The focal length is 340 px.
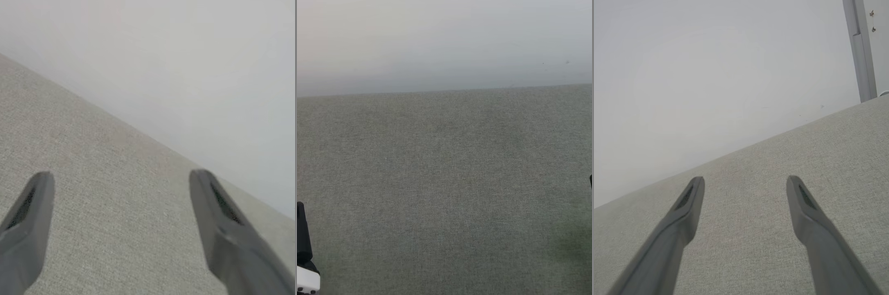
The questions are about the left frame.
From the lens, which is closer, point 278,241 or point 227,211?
point 227,211

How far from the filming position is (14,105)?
33.0 centimetres

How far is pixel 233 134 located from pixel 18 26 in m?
0.43

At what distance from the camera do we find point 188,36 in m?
0.55

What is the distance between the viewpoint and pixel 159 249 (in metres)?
0.28

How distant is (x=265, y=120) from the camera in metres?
0.65

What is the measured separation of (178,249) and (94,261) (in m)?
0.08

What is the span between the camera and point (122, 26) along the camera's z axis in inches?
21.16

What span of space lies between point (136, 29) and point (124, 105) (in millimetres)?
141

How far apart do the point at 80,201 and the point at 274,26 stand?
0.44 m

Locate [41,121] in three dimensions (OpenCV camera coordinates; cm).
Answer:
(-10.4, -2.6, 33.2)

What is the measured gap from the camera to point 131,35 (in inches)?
21.51

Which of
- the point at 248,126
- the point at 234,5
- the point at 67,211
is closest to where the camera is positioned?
the point at 67,211

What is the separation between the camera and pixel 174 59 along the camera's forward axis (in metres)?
0.57

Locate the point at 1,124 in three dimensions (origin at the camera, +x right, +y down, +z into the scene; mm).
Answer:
(-131, -21, 299)

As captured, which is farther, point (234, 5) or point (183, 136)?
point (183, 136)

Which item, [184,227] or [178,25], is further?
[178,25]

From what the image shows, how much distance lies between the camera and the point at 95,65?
57.3 centimetres

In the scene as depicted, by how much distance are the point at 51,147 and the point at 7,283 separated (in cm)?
24.7

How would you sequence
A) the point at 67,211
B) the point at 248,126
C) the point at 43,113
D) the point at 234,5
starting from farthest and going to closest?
1. the point at 248,126
2. the point at 234,5
3. the point at 43,113
4. the point at 67,211

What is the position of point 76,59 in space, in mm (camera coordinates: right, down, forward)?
(-120, -150, 566)

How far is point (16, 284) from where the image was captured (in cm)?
7.4

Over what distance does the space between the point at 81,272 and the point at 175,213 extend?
118mm
